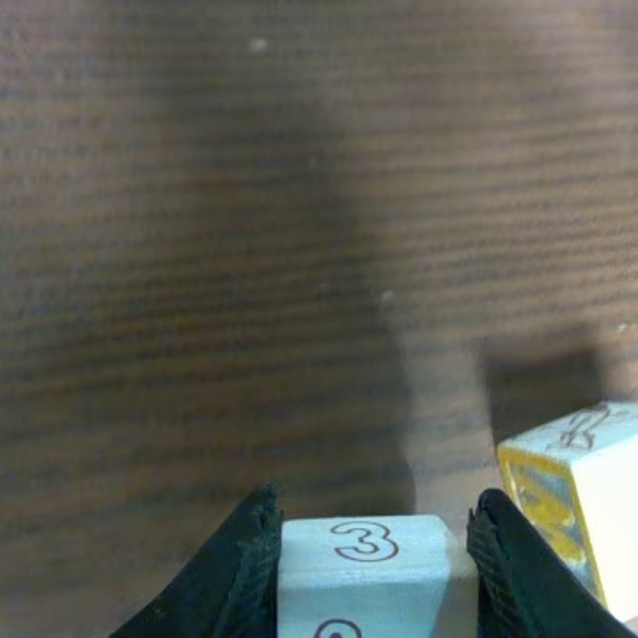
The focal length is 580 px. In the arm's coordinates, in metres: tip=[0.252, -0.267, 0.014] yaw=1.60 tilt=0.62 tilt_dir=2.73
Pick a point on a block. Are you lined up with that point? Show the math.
Block: at (612, 470)
Spot straight below the gripper: (370, 523)
Offset right in the image ≈ 0.043 m
Offset up in the image ≈ 0.008 m
Image right, in the arm's axes = (cos(yaw), sin(yaw)) = (cos(1.60), sin(1.60)) = (-0.029, 1.000)
Image up, in the arm's axes = (-sin(yaw), cos(yaw)) = (-1.000, -0.029)
Move = offset right × image right + offset up × image up = 0.043 × (-0.029, 1.000) + 0.008 × (-1.000, -0.029) = (-0.009, 0.043) m
Target = tip + move = (0.252, -0.267) + (-0.009, 0.043) = (0.243, -0.224) m
Distance to move = √((-0.009)² + 0.043²) = 0.044 m
Lined up (within 0.02 m)? 0.044 ≥ 0.02, so no
